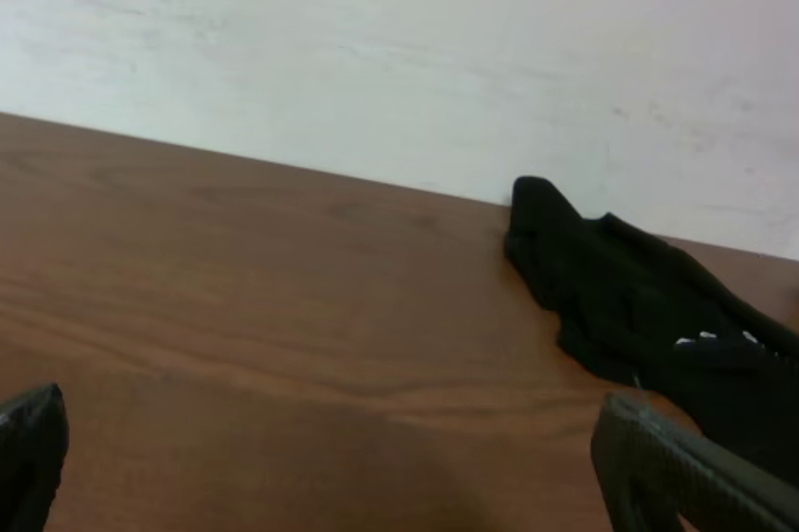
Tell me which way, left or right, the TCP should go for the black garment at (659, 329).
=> right
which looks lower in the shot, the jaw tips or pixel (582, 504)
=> pixel (582, 504)
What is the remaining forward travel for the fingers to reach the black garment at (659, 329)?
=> roughly 10.5 in
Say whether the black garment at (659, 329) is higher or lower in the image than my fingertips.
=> higher
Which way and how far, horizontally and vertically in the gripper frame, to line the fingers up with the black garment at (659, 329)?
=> 9.7 in right, then 6.3 in down
